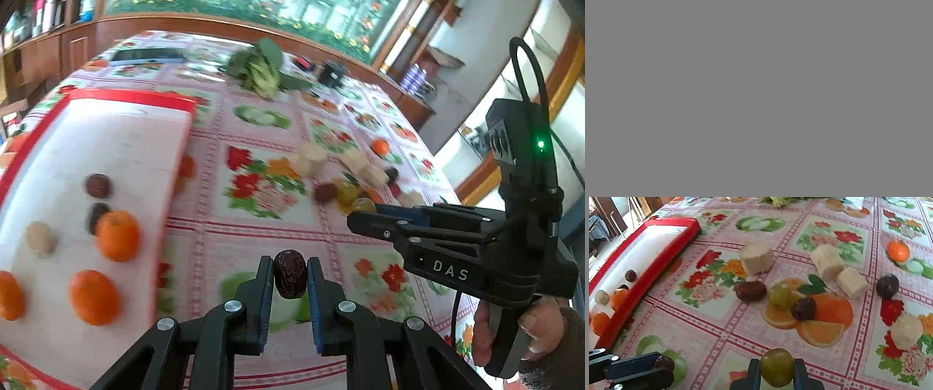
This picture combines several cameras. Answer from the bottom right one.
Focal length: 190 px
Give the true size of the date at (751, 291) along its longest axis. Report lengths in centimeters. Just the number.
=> 3.2
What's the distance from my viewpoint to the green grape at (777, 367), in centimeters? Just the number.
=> 10.9
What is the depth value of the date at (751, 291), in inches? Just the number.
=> 7.2
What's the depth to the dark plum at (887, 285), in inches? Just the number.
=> 6.5
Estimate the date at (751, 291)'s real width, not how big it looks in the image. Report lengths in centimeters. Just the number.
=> 2.2
